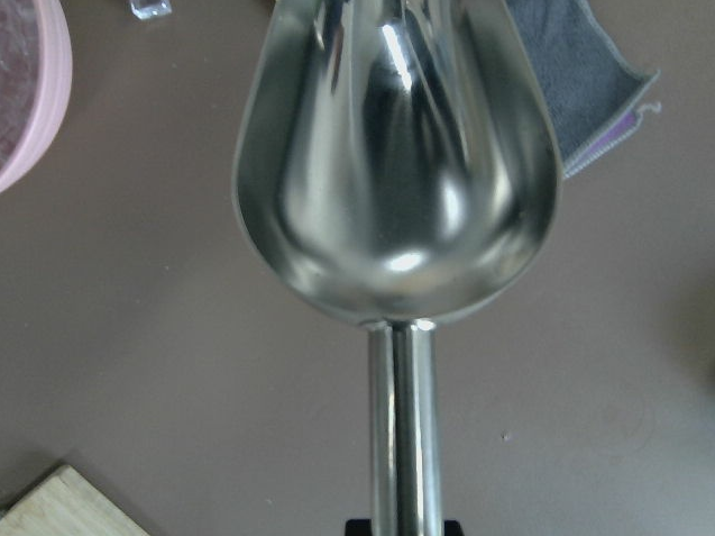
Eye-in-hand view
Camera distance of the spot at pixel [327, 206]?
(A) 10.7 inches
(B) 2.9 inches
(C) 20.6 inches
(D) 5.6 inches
(D) 5.6 inches
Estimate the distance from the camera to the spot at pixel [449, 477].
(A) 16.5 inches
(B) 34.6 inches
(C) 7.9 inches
(A) 16.5 inches
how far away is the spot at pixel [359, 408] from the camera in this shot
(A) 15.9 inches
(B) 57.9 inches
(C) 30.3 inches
(A) 15.9 inches
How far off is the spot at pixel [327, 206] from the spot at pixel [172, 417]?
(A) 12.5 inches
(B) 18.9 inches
(A) 12.5 inches
